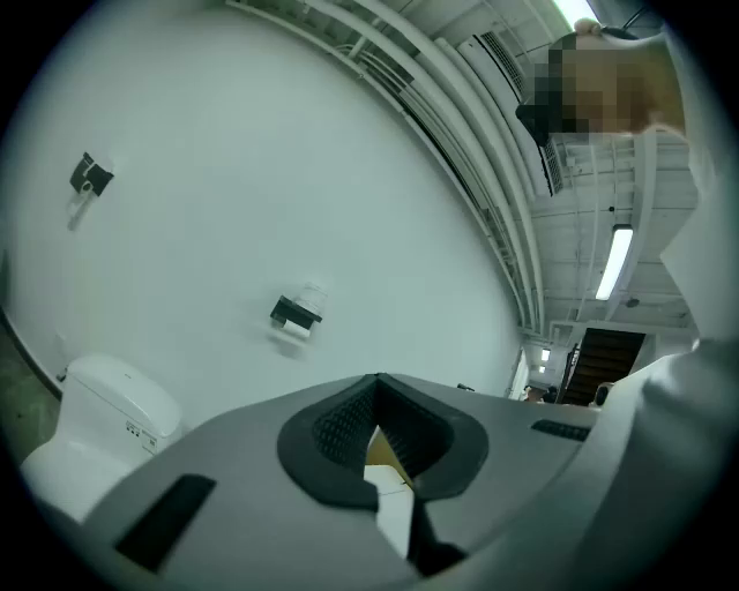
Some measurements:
Going by depth from the camera, is the spot at pixel (x=231, y=353) the nearer one relative to the spot at pixel (x=434, y=372)? True or false? true
What's the z-distance of the spot at pixel (x=366, y=180) from the camera? Reply in plain English. Estimated at 81.7 cm.
Give me the range from the camera to the spot at pixel (x=416, y=293). Reply in plain English. Looks like 105.6 cm.
How far does the spot at pixel (x=226, y=344) lie from the point of view of this shot? Reply in plain English. Looks like 53.4 cm.
Let me know the depth of the spot at pixel (x=465, y=174). Reply in plain English. It's about 115.8 cm away.
